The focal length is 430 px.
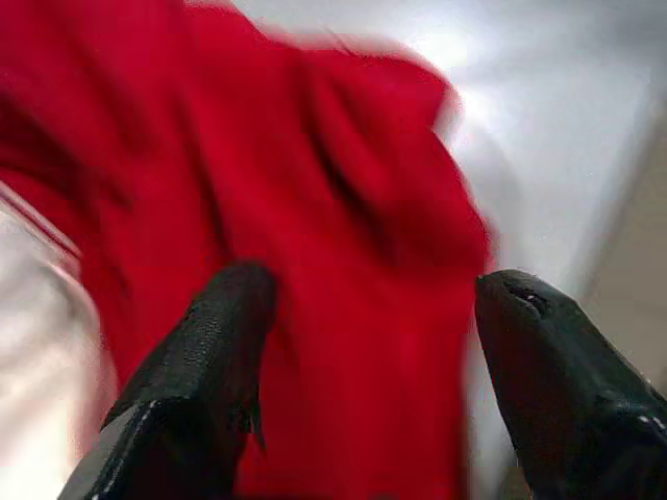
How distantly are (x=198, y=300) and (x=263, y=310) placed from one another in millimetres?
14

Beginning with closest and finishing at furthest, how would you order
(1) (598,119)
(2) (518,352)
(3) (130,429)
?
(3) (130,429) < (2) (518,352) < (1) (598,119)

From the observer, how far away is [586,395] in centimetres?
6.0

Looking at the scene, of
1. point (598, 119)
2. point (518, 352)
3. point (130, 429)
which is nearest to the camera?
point (130, 429)

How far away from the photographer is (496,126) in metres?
0.165

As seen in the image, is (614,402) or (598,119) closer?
(614,402)

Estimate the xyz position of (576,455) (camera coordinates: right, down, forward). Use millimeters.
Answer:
(36, 30, 61)

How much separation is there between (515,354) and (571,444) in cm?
1.8

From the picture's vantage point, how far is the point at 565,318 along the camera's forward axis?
72 mm

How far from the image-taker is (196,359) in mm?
63

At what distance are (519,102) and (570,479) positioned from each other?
0.150 metres

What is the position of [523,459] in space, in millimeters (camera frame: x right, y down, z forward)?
(34, 37, 74)

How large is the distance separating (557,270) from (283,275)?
0.093 meters

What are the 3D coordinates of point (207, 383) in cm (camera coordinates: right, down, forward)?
(-1.8, 1.9, 6.1)

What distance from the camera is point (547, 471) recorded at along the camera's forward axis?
67 millimetres

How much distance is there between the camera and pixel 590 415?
5.9 cm

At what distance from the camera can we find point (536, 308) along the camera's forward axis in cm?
7.6

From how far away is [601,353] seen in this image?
64 mm

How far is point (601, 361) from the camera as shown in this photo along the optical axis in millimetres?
63

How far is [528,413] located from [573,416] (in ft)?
0.038

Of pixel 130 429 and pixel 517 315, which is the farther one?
pixel 517 315
